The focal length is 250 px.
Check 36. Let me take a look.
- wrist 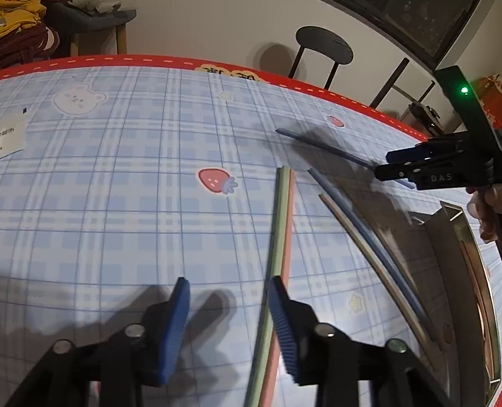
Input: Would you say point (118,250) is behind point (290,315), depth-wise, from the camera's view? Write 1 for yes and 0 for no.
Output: 1
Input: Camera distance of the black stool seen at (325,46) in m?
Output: 0.816m
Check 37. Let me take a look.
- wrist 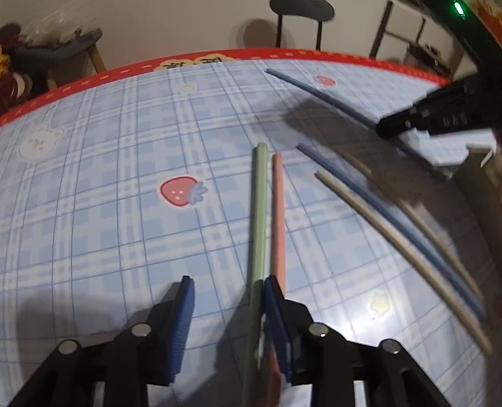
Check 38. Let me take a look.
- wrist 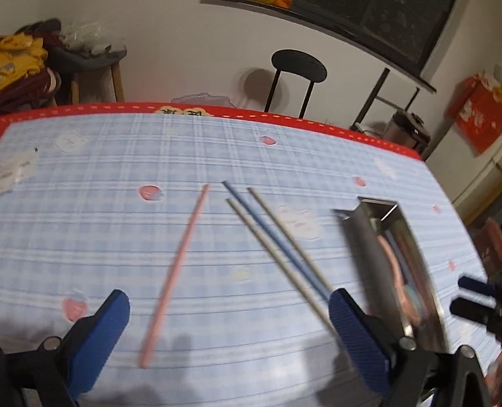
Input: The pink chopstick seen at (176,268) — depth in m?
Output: 0.234m
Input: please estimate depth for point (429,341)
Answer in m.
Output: 0.228m
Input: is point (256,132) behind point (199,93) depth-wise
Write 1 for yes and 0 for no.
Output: 0
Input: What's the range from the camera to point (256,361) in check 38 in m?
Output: 0.196m
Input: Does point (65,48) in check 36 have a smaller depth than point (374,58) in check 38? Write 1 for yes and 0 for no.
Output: 1
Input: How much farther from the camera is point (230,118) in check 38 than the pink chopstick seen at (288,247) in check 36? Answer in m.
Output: 0.261m
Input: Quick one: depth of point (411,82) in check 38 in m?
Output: 1.246m
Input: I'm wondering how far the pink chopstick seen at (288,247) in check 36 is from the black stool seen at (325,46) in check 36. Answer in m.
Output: 0.960m
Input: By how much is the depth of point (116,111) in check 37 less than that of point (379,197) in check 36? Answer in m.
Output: 0.061m
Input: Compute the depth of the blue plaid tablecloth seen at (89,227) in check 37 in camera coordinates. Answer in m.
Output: 0.136m
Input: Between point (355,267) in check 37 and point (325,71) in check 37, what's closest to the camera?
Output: Point (355,267) in check 37
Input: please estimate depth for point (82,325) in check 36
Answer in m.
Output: 0.101m
